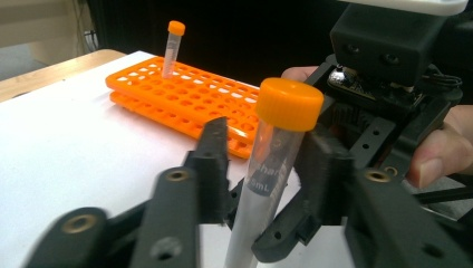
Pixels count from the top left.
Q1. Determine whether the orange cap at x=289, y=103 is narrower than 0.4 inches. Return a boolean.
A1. False

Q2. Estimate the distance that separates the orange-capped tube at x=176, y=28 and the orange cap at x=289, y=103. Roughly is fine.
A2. Approx. 12 inches.

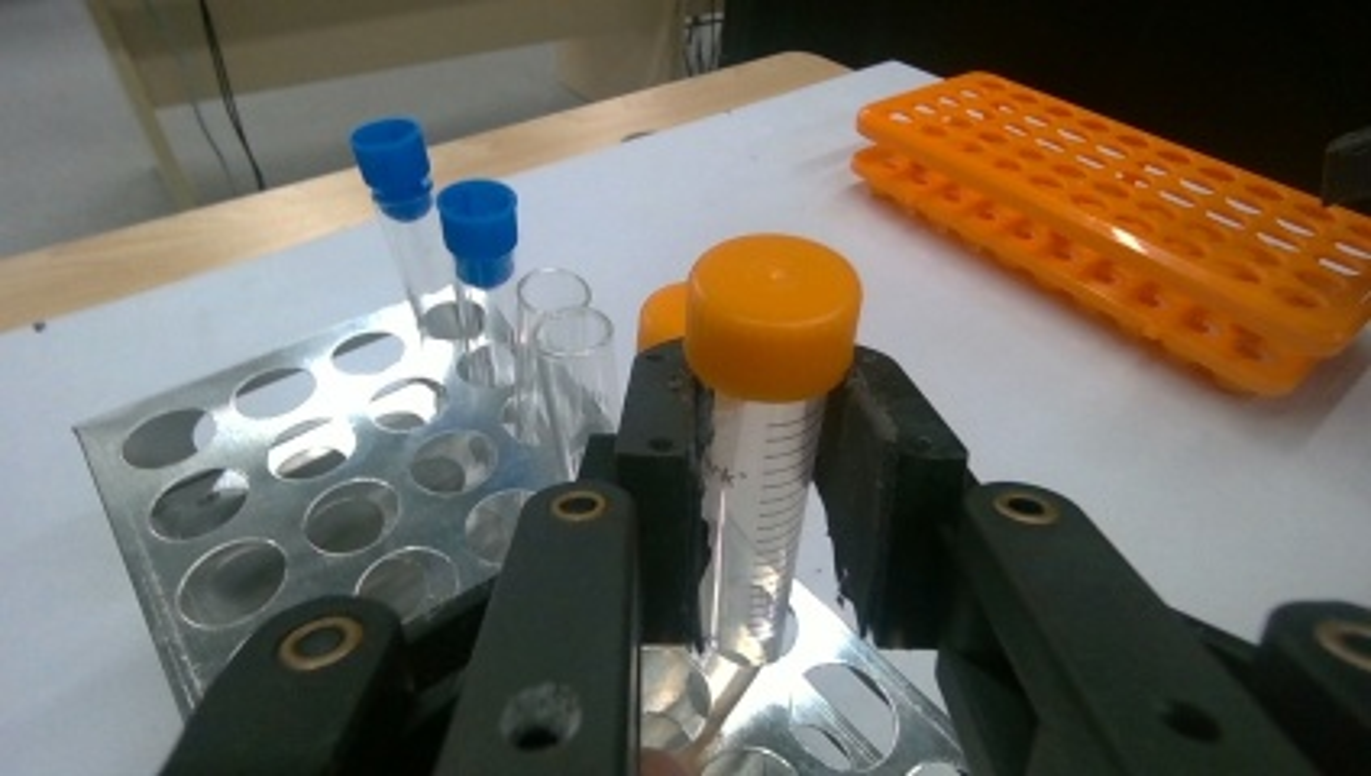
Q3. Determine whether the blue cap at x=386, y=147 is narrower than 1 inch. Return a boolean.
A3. True

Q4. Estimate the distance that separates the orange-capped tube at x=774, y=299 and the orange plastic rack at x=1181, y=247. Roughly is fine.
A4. Approx. 12 inches.

